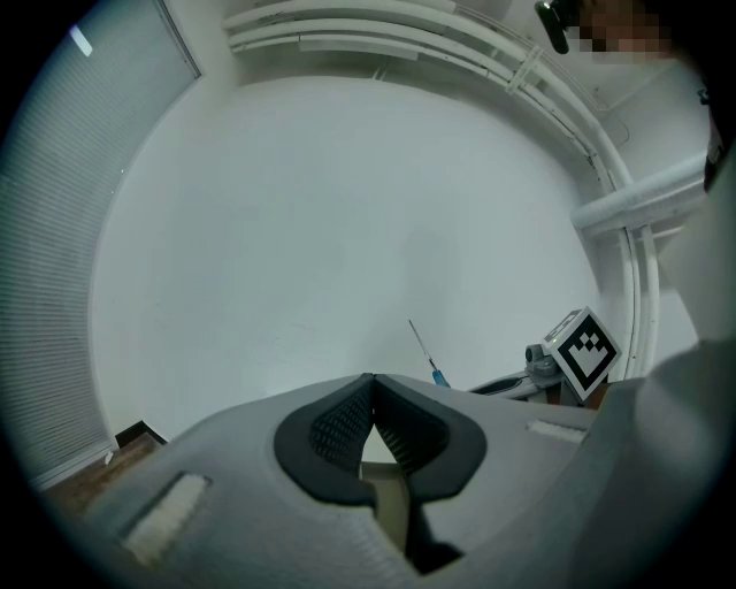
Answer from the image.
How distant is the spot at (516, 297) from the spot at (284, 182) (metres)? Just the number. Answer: 1.126
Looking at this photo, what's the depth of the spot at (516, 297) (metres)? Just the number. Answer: 0.656
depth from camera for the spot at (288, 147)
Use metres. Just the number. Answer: 0.611
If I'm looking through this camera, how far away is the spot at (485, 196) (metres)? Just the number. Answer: 0.678
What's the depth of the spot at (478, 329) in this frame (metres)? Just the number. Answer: 0.627
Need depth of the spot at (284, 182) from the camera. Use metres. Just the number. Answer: 0.599
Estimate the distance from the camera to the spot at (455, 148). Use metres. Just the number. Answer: 0.687
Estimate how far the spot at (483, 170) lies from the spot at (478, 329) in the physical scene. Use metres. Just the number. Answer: 0.793
